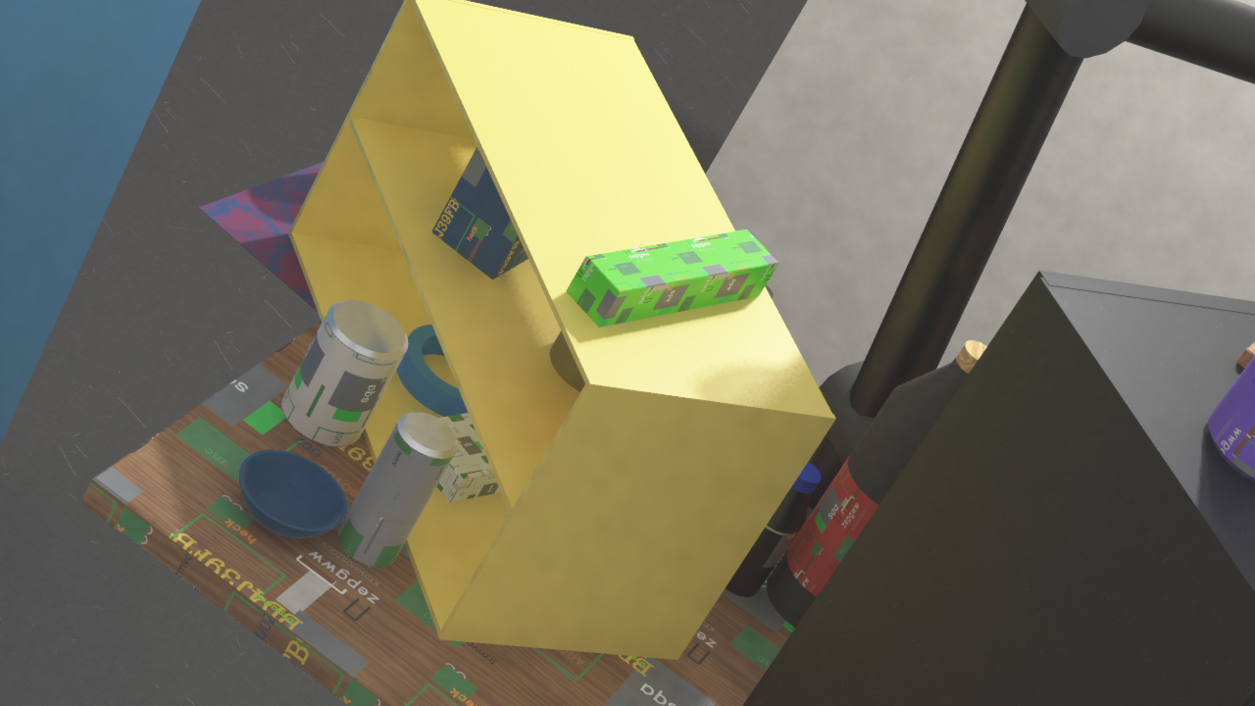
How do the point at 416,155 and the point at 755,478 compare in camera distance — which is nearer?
the point at 755,478

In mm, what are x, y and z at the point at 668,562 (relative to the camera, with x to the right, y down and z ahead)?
(33, 172, 2417)

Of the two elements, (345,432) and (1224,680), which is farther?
(345,432)

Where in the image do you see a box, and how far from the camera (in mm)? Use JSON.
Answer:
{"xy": [671, 277], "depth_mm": 2336}

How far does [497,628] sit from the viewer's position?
2.404 metres

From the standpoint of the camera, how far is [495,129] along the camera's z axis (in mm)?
2466

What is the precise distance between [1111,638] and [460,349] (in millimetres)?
627

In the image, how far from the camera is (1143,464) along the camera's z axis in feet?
6.909

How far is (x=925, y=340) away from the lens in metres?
2.587

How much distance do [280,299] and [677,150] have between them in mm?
1297

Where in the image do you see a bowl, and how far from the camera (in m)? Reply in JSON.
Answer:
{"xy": [291, 494], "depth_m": 2.438}

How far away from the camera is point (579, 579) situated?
2396mm

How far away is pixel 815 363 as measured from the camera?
3.975 metres

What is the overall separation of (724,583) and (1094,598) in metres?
0.416

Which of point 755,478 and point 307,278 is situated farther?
point 307,278

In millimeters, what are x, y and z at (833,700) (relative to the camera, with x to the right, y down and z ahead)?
(166, 280, 2374)

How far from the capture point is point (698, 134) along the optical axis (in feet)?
15.158

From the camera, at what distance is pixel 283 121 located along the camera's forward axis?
410.4 cm

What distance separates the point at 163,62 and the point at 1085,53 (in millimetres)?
1018
